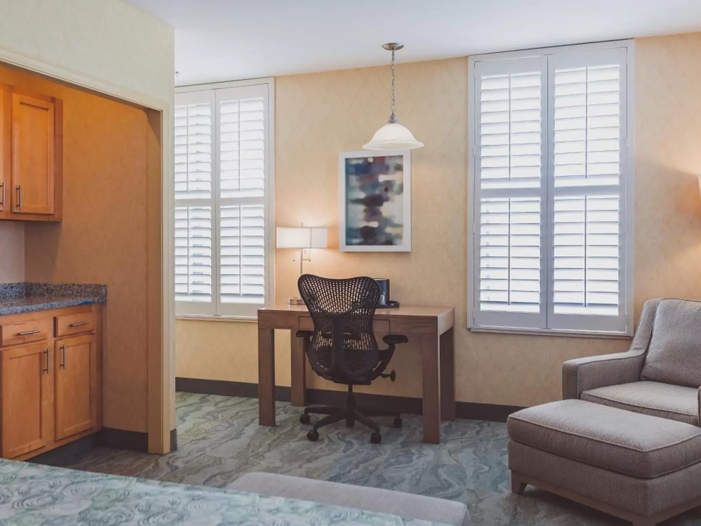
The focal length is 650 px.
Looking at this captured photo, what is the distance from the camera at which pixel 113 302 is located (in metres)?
4.05

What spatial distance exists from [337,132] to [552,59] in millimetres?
1635

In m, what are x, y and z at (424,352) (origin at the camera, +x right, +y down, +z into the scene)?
(0.47, 0.58, 4.24)

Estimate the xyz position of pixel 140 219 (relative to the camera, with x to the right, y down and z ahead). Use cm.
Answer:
(-129, -27, 396)

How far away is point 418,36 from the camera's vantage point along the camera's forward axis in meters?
4.29

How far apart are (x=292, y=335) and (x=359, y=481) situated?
176 cm

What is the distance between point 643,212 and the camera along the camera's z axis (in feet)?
14.3

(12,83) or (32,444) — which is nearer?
(32,444)

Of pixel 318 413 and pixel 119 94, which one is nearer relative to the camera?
pixel 119 94

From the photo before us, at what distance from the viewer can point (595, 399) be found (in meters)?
3.50

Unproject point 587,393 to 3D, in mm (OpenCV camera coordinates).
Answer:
(1260, 693, 3561)

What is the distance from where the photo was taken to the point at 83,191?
4148 mm

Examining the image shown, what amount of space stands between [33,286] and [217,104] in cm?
208

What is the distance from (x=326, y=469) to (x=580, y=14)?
304 cm

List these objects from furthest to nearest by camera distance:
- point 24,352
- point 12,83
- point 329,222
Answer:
1. point 329,222
2. point 12,83
3. point 24,352

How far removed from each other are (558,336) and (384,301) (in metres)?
1.21

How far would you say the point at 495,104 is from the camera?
4.66m

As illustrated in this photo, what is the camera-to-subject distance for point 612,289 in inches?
174

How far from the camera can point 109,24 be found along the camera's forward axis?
3462 millimetres

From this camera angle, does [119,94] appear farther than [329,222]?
No

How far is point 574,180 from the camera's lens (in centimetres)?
449

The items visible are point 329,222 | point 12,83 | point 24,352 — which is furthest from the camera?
point 329,222

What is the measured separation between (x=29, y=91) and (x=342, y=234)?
2401mm
